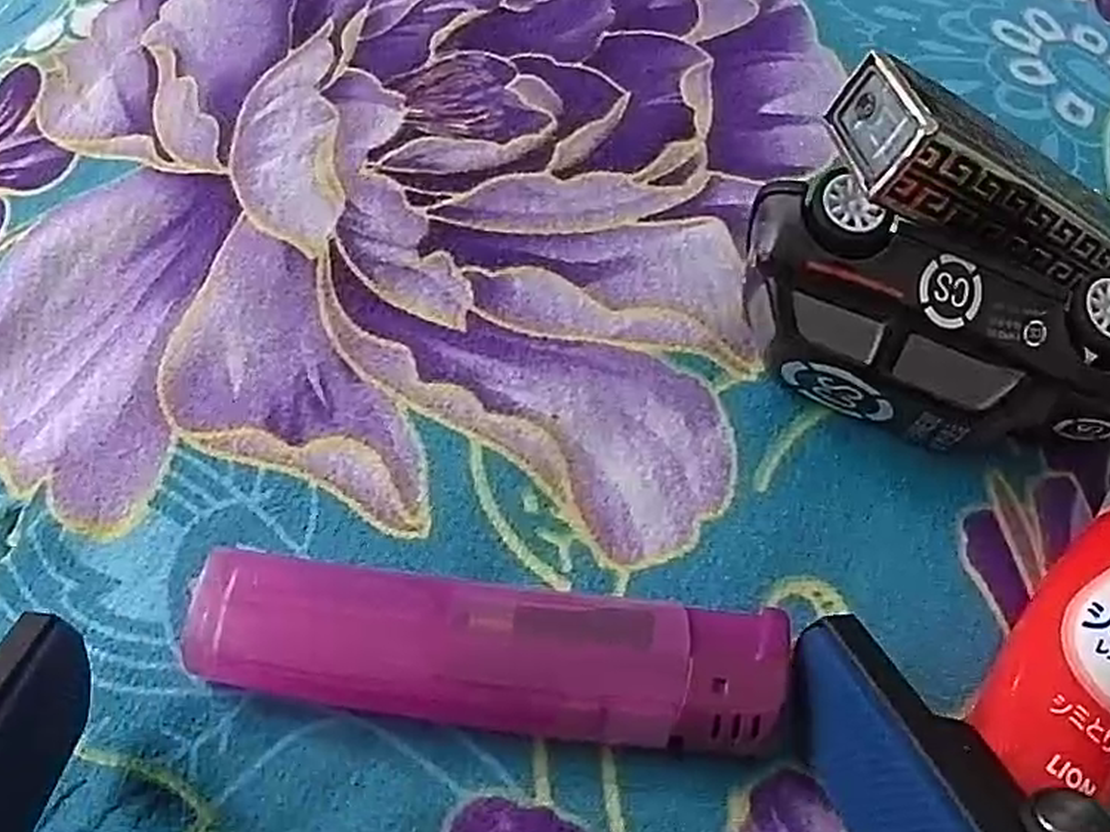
For an arm entering from the left edge of the camera's view, which of the black toy car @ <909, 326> or the magenta lighter is first in line? The magenta lighter
Suppose the picture is mirrored left-to-right. Is the red bottle @ <1073, 695> then to the left or right of the magenta lighter? Left
Would a small pan to the right move the red bottle @ <1073, 695> closer to the edge of the picture? No
